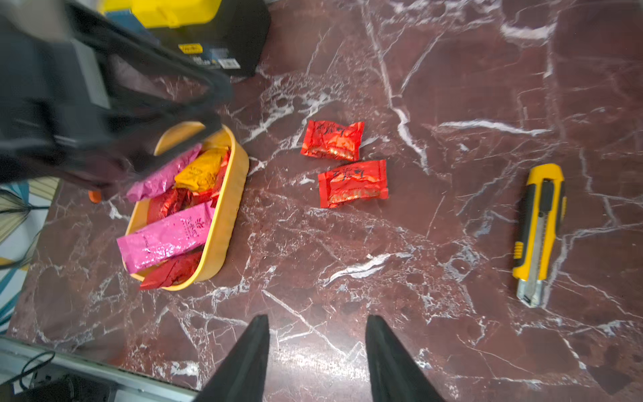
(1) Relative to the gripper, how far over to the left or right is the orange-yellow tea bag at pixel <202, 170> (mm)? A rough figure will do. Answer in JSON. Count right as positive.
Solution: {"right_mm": -187}
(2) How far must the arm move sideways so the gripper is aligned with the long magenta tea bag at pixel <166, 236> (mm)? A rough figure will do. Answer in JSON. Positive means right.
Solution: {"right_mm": -222}
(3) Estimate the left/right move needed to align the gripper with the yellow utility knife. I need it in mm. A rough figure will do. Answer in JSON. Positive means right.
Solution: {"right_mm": 253}
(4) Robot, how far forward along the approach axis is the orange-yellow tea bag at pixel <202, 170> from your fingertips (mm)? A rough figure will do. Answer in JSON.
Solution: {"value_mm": 283}
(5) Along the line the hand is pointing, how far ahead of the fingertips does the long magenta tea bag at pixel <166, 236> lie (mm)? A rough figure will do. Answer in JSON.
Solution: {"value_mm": 210}
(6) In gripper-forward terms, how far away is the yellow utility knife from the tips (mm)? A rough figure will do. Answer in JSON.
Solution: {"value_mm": 153}
